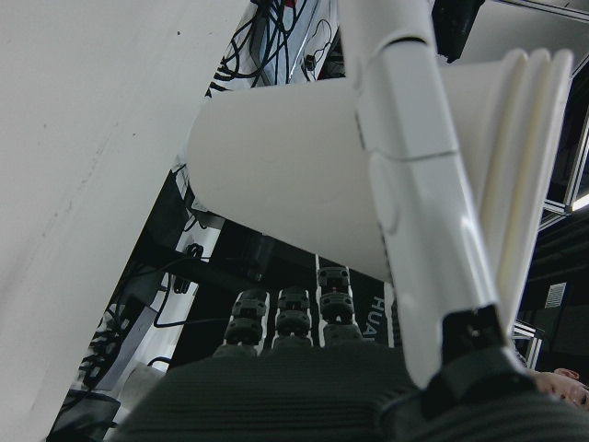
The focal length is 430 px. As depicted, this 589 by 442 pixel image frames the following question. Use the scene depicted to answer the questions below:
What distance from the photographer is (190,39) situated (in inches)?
18.15

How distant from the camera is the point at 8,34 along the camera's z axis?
0.889 feet

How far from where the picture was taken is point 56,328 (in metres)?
0.407

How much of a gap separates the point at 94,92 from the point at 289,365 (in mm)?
341

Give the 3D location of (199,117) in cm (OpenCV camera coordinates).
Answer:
(-3.8, -4.2, 16.9)

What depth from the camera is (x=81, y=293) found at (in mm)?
426

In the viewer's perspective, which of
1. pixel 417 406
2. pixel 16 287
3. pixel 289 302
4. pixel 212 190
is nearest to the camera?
pixel 417 406

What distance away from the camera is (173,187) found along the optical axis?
0.613 metres

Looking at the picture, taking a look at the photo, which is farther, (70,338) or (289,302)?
(70,338)

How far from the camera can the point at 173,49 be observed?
43.8 cm

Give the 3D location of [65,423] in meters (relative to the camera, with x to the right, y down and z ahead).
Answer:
(-0.301, 0.261, 0.555)

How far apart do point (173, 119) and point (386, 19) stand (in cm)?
43.0

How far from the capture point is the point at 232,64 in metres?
0.682

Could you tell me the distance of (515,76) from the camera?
0.092 meters

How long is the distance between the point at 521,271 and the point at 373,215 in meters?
0.042

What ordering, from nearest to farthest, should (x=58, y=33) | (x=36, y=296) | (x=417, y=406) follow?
(x=417, y=406)
(x=58, y=33)
(x=36, y=296)

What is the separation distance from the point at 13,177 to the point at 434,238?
1.078ft

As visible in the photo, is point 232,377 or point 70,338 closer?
point 232,377

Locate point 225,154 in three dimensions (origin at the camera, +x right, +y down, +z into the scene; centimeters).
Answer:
(-2.5, -2.5, 15.5)

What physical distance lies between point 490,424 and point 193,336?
0.628 m

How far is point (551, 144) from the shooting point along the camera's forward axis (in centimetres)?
8.8

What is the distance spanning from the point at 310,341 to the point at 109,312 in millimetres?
500
